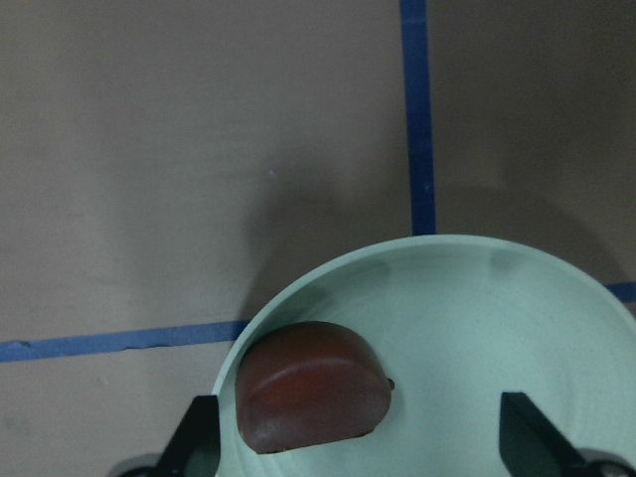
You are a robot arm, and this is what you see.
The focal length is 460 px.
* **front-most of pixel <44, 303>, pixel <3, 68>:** pixel <3, 68>
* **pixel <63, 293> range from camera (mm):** 209
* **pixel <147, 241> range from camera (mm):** 201
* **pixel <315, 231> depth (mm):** 198
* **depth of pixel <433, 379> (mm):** 215
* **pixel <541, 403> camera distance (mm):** 217
